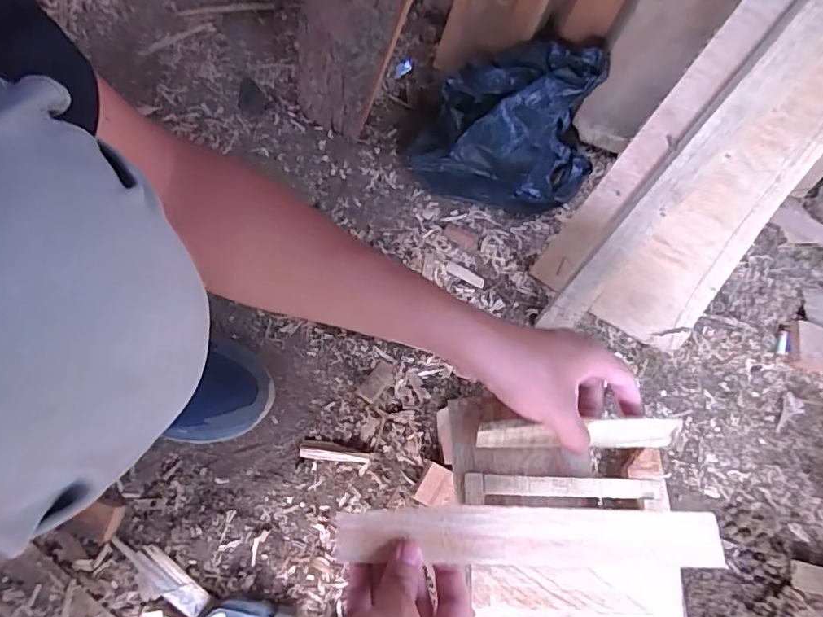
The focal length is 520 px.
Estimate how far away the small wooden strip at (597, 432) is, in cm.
39.3
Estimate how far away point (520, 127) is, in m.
0.551
